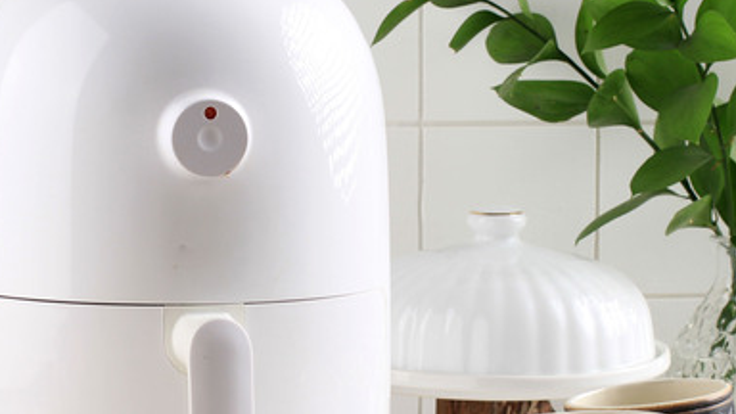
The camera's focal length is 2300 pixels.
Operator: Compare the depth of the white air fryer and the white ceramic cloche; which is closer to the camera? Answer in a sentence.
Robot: The white air fryer is closer.
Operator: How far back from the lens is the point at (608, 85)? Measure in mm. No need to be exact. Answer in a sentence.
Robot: I'd estimate 1386mm.
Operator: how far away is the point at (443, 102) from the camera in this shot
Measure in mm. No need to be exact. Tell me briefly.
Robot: Looks like 1495mm.
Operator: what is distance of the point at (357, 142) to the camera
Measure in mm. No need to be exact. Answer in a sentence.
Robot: I'd say 1097mm.
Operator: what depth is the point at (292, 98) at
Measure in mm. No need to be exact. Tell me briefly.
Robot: 1069mm from the camera.
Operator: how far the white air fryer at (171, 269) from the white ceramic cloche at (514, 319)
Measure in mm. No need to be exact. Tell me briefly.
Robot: 303mm or so.
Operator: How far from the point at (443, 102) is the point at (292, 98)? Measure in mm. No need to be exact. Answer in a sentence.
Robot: They're about 443mm apart.
